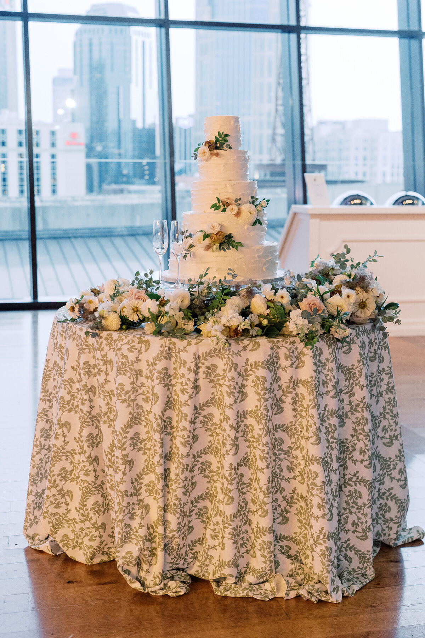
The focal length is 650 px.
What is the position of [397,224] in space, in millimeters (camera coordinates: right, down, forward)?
(1559, -797, 5504)

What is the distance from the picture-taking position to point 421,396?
390cm

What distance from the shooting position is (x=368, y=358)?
2115 millimetres

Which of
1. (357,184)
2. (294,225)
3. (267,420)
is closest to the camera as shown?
(267,420)

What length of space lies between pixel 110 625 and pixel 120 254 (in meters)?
5.37

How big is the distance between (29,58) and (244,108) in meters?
2.18

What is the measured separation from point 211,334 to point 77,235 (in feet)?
17.0

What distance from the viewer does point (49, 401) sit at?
221 centimetres

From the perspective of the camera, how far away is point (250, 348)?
73.7 inches

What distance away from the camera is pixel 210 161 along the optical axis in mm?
2832

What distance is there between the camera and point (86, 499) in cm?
206

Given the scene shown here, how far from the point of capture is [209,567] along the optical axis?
2010 mm

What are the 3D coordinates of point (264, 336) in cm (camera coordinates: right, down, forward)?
(15, 5, 193)

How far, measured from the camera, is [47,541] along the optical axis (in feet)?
7.28

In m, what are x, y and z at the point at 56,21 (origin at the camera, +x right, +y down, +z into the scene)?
(-1.50, -2.85, 6.26)

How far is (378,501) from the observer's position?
2.23 metres

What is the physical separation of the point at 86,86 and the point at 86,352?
5.13m

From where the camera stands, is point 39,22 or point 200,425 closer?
point 200,425

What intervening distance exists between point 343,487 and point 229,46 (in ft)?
18.7

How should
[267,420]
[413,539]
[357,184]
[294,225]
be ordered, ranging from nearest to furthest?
[267,420]
[413,539]
[294,225]
[357,184]

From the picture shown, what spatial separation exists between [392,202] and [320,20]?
2.34 meters

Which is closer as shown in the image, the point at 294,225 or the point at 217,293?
the point at 217,293

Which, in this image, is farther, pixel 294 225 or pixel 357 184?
pixel 357 184
